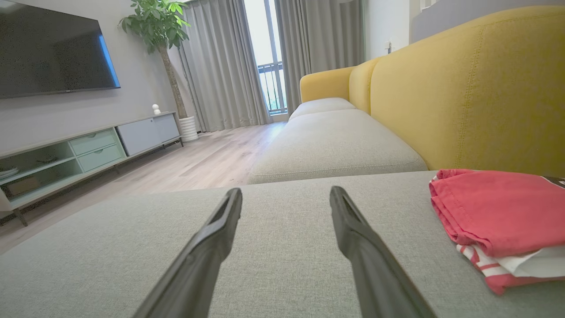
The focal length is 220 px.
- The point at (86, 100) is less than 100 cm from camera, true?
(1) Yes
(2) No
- 2
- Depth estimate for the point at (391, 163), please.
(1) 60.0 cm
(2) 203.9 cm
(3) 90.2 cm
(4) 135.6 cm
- 1
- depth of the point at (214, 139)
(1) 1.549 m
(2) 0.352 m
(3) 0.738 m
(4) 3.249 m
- 4
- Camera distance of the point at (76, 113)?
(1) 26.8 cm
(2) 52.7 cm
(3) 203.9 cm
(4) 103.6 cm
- 3
